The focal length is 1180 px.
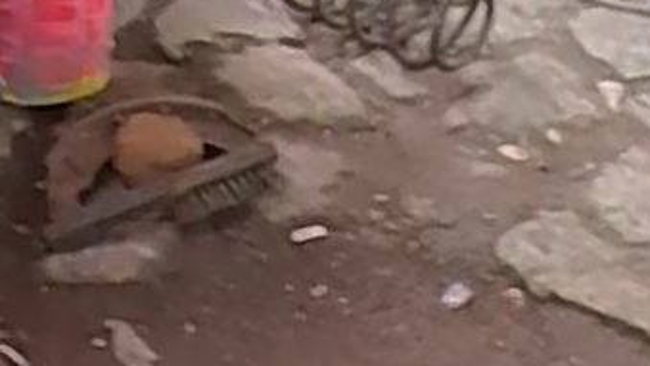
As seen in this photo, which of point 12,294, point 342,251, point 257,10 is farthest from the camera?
point 257,10

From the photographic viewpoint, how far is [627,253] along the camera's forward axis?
110.4 centimetres

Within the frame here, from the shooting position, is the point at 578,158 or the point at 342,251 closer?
the point at 342,251

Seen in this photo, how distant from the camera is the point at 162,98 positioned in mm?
1154

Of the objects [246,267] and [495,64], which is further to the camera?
[495,64]

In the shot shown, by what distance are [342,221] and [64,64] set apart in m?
0.31

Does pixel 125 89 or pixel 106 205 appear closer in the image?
pixel 106 205

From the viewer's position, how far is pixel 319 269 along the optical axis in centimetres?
107.6

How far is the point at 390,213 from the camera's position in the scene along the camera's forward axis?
1135mm

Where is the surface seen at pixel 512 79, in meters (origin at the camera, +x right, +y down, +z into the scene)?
(0.211, -0.116, 1.321)

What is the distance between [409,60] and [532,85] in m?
0.14

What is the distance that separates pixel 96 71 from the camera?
1.17 m

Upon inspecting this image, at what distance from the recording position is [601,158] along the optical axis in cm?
125.1

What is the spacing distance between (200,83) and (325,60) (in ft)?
0.57

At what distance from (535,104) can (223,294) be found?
45.5cm

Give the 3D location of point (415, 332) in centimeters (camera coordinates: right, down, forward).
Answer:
(7.9, 13.2, 103.9)

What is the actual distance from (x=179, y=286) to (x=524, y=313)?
12.15 inches

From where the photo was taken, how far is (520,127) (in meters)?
1.28

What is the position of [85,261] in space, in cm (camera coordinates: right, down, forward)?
(-20.6, 6.8, 101.9)

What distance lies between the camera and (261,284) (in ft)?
3.44

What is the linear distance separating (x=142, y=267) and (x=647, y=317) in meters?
0.46

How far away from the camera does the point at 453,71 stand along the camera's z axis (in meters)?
1.31

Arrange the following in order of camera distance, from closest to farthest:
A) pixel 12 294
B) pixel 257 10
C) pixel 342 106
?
1. pixel 12 294
2. pixel 342 106
3. pixel 257 10
